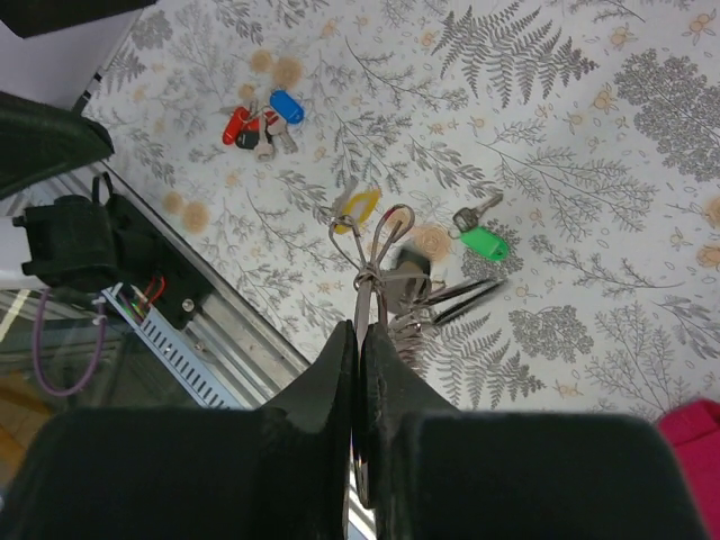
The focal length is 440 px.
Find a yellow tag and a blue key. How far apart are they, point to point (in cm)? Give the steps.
Yellow tag: at (363, 203), depth ≈ 46.8 cm
Blue key: at (284, 104), depth ≈ 49.5 cm
Difference across the image ≈ 14.7 cm
Depth difference = 49.5 - 46.8 = 2.7 cm
Total distance = √(difference across the image² + depth difference²) = √(14.7² + 2.7²) = 14.9 cm
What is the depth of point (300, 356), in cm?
48.3
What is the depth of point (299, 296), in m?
0.49
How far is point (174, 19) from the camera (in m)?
0.56
